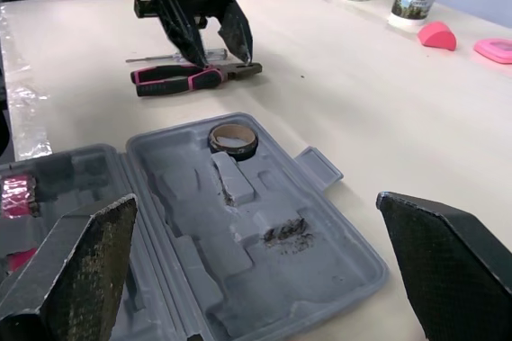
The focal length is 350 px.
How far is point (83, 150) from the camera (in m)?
0.283
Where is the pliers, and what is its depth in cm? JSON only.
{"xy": [168, 79], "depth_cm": 41.2}
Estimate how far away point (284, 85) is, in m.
0.424
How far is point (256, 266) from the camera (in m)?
0.232
